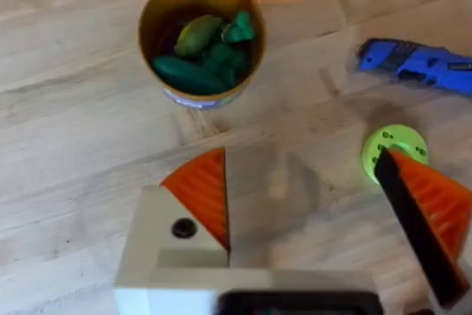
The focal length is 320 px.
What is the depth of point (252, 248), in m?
0.45
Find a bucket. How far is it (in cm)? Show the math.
Pixel: (166, 13)
Edge pixels: (142, 54), (262, 54)
Size in the image = 262 - 142 = 120 px
Real size ≈ 13.9 cm
Depth = focal length * real size / size in the image = 320 * 13.9 / 120 = 37.1 cm
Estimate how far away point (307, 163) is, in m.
0.46
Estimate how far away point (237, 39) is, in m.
0.38
